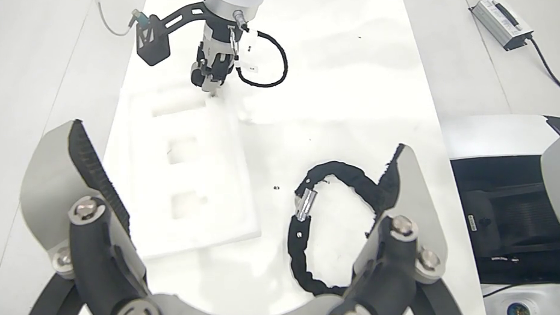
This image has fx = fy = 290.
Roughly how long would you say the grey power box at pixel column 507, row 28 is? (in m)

0.28 meters.

